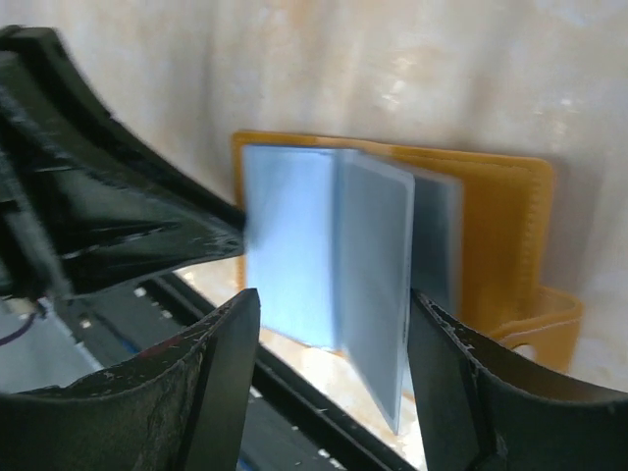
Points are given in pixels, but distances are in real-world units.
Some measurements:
1. dist the spot at x=124, y=133 to the spot at x=447, y=441? Spell it out.
eighteen centimetres
2. The spot at x=496, y=261: less than 20 centimetres from camera?
yes
3. Let me check the distance from the spot at x=303, y=425 to the spot at x=80, y=245. Spell it out.
fifteen centimetres
4. Could you estimate how far the spot at x=447, y=441 is from the camera? Spell it out.
nine centimetres
5. Is the spot at x=124, y=133 in front of the spot at x=303, y=425, as seen from the camera?
yes
